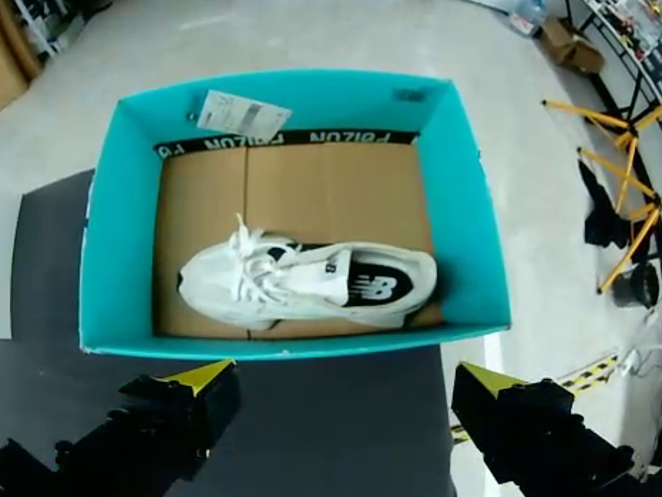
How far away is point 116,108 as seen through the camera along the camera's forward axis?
0.262 metres

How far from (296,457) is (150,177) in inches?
17.01

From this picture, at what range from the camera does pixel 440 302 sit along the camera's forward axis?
1.211 ft

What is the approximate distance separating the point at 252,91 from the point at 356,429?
0.433 m

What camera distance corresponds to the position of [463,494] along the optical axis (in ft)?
3.100

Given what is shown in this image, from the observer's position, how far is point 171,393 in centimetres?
7.0

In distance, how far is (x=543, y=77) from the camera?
1614 millimetres

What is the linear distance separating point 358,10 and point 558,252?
2.009 metres

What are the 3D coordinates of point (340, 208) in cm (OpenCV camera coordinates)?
(1.3, -5.4, 40.5)

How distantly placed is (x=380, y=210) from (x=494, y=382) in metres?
0.340

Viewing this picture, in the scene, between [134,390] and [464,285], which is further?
[464,285]

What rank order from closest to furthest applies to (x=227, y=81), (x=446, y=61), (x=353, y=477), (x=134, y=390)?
(x=134, y=390) → (x=227, y=81) → (x=353, y=477) → (x=446, y=61)

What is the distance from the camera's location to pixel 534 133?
4.744ft

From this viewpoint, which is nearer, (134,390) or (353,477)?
(134,390)

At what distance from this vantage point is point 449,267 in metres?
0.350

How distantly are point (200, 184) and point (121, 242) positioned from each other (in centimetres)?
14.8

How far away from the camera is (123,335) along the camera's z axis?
272mm

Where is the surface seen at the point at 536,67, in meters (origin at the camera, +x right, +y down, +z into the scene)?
(1.568, -1.449, 1.638)

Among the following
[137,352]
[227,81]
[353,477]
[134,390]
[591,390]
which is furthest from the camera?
[591,390]

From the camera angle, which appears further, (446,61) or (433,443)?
(446,61)

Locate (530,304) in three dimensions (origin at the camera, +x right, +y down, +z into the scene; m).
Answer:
(0.940, 0.257, 1.187)

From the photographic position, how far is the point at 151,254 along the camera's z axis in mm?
367

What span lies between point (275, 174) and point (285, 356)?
27.5 cm
